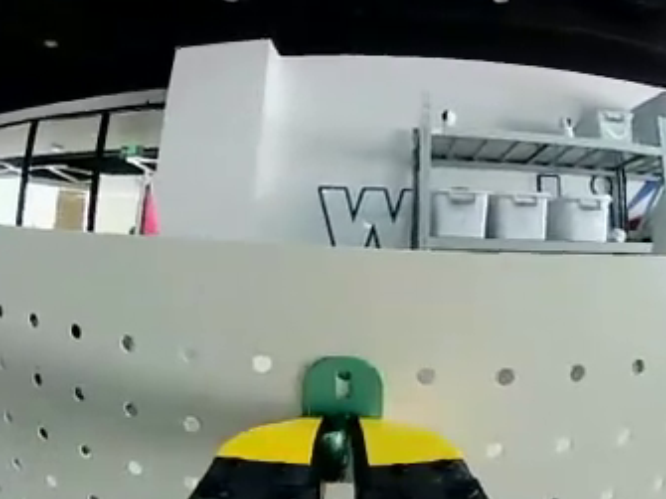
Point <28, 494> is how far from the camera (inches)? 5.5
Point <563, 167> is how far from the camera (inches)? 98.4
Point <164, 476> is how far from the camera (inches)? 5.1
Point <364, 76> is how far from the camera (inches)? 104.1
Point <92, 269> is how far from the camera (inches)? 5.3
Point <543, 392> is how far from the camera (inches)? 4.6
